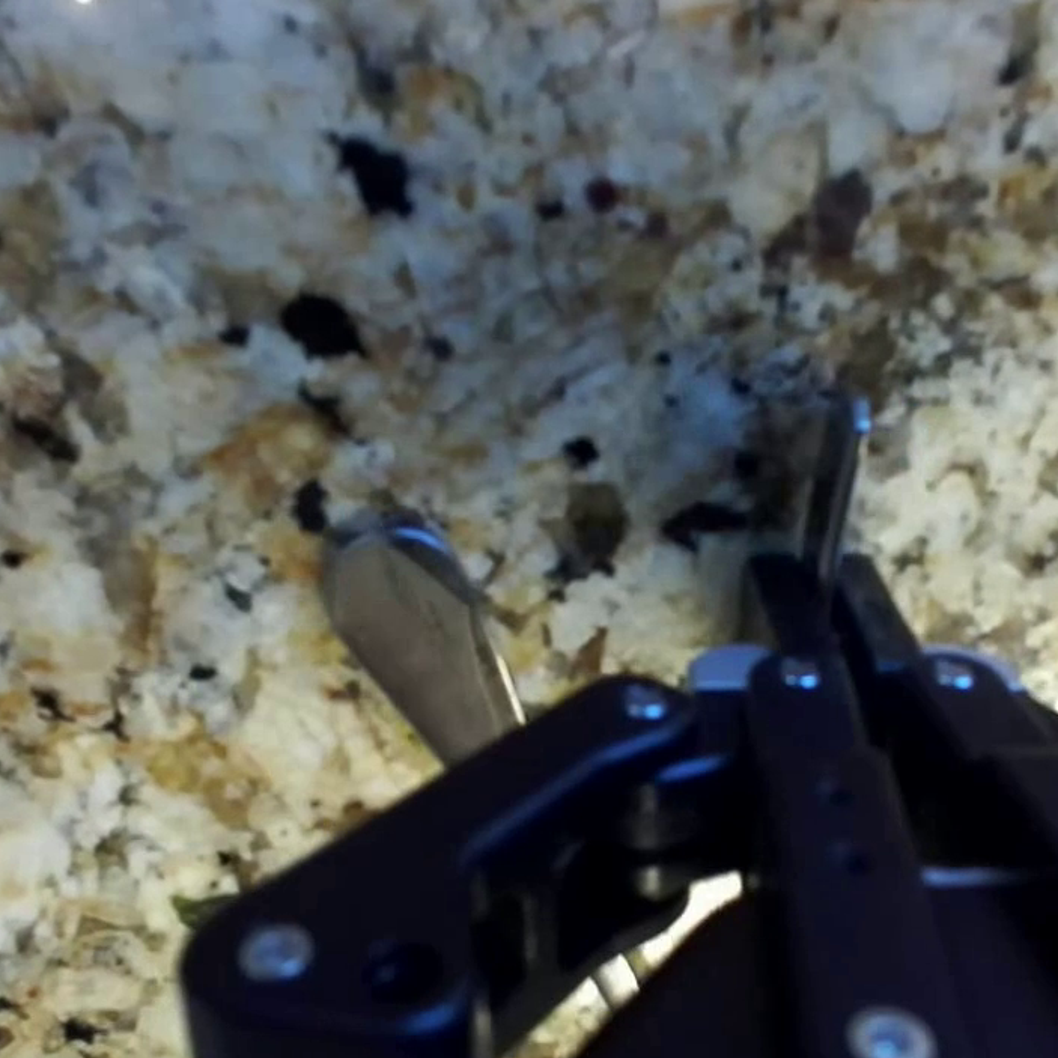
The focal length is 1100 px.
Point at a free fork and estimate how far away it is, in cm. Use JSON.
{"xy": [414, 634], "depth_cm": 16.6}
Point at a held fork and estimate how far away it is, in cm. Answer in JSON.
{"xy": [839, 491], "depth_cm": 16.0}
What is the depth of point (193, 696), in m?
0.17
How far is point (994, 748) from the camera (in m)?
0.11
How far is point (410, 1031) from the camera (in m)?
0.09
